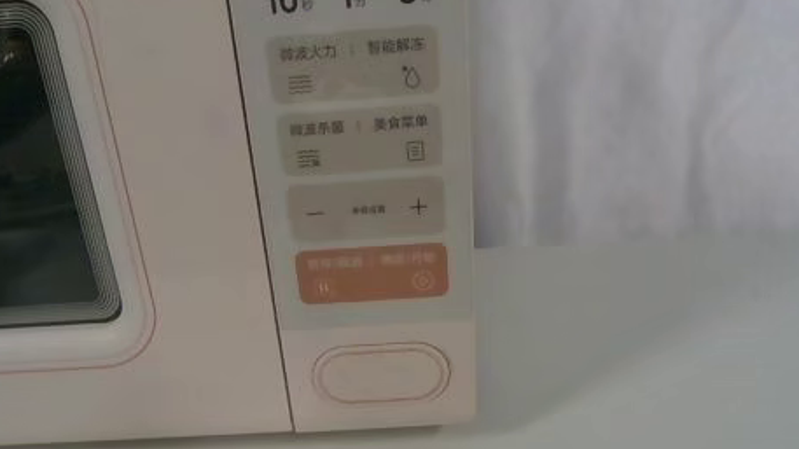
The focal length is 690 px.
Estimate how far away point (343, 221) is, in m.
0.263
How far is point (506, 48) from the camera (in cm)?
52.8
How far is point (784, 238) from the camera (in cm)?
50.0
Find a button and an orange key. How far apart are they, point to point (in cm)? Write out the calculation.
Button: at (382, 374), depth ≈ 29.2 cm
Orange key: at (373, 275), depth ≈ 27.2 cm
Gap across the image ≈ 4.2 cm
Depth gap = 29.2 - 27.2 = 2.0 cm
Total distance = √(gap across the image² + depth gap²) = √(4.2² + 2.0²) = 4.7 cm
